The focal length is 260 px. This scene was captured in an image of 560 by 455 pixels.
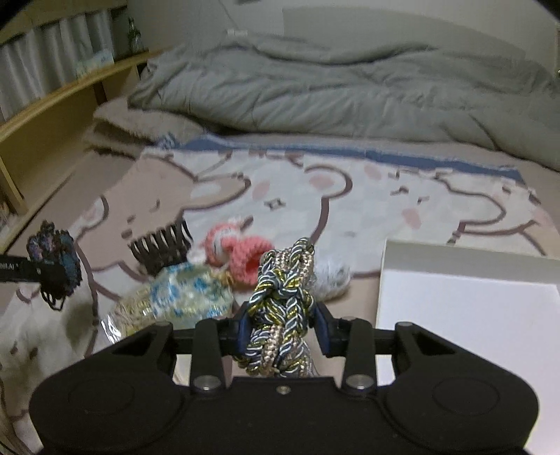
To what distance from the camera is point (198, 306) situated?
25.3 cm

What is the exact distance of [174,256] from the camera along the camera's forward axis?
0.332m

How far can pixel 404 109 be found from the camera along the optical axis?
1.883 feet

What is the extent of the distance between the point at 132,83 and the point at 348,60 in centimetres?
90.7

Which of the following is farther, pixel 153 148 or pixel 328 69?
pixel 328 69

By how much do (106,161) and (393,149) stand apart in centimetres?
85.9

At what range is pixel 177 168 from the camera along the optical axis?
1.781ft

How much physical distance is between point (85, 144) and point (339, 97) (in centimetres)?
100.0

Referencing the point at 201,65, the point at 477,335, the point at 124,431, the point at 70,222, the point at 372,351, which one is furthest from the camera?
the point at 201,65

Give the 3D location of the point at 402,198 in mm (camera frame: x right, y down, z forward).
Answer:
(196, -75, 404)

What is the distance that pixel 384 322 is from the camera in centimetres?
25.6

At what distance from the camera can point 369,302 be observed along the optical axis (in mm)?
282

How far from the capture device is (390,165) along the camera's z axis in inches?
18.96

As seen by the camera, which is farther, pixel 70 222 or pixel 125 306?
pixel 70 222

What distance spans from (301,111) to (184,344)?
66.7 cm

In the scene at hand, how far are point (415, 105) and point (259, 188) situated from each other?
49.3cm

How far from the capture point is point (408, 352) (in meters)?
0.069

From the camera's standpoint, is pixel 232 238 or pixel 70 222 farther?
pixel 70 222

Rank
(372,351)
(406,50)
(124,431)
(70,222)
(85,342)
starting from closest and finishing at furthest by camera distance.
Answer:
(124,431) → (372,351) → (85,342) → (70,222) → (406,50)

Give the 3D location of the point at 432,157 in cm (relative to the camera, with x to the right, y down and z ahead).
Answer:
(33.7, -19.6, 50.7)

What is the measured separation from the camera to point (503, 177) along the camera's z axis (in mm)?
410

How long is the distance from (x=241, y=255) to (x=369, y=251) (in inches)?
6.62

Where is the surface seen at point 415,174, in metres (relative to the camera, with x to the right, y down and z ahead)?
(0.251, -0.133, 0.448)
